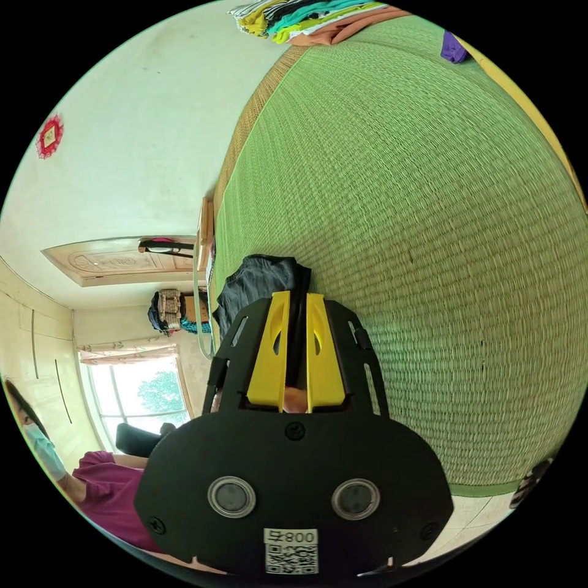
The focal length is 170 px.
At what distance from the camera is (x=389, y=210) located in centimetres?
11.4

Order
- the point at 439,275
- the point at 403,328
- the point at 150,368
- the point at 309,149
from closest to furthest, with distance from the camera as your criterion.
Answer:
1. the point at 439,275
2. the point at 403,328
3. the point at 309,149
4. the point at 150,368

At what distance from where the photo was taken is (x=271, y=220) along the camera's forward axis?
0.285 metres

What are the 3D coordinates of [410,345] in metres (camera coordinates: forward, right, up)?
(0.107, 0.084, -0.035)

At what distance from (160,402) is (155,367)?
730 millimetres

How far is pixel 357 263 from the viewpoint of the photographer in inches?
5.80

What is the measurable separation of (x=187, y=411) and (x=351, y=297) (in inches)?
150.65

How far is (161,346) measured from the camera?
2369 mm

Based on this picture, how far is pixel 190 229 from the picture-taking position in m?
1.156

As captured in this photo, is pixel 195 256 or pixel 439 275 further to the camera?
pixel 195 256

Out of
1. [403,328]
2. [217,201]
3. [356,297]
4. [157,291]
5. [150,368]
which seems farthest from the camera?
[150,368]

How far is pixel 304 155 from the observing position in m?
0.194

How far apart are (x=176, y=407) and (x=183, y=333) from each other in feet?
4.995

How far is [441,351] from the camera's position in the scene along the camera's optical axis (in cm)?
8.7

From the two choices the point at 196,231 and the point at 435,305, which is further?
the point at 196,231

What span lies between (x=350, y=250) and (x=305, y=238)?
7.4 cm

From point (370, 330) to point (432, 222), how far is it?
3.84 inches

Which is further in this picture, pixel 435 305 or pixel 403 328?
pixel 403 328

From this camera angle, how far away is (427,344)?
3.77 inches

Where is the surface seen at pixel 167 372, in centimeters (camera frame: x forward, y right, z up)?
(246.4, -239.6, -138.9)

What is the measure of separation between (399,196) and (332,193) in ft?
0.257

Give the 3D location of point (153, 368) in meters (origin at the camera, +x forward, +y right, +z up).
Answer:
(2.331, -2.634, -1.297)

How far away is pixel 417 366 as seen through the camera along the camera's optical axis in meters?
0.101
